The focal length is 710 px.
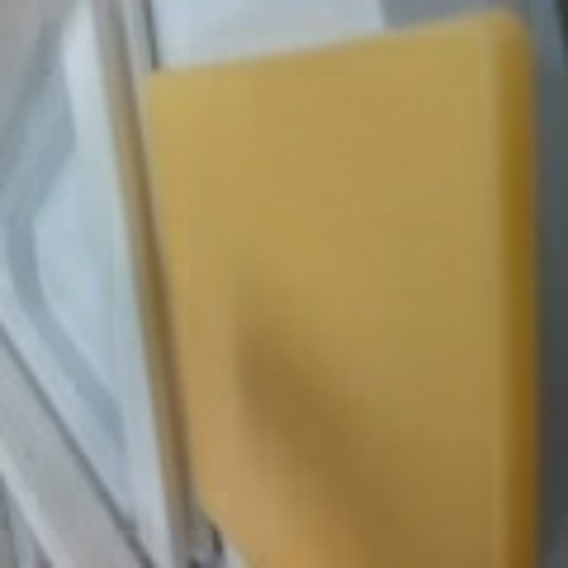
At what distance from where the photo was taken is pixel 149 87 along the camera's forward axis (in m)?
0.090

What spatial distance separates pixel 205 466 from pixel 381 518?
4.4cm

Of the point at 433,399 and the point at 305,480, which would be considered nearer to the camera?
the point at 433,399

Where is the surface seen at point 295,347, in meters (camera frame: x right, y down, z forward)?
(-0.001, 0.004, 0.068)

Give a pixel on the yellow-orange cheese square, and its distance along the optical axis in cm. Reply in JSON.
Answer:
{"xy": [343, 310], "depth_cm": 5.9}

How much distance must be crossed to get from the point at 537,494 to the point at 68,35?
0.263ft

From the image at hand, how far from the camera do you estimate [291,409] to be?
0.072m

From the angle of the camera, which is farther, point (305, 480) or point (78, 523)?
point (78, 523)

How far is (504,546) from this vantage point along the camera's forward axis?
1.88 inches

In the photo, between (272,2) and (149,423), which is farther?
(149,423)

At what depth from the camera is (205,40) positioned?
0.274 feet

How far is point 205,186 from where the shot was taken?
0.261 feet

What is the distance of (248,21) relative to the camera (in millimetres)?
75

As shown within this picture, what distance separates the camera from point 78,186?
12.1 centimetres

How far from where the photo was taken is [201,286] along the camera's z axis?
0.087 metres

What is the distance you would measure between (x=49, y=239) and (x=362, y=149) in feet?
0.330

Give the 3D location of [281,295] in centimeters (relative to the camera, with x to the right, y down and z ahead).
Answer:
(-0.2, -0.1, 6.9)
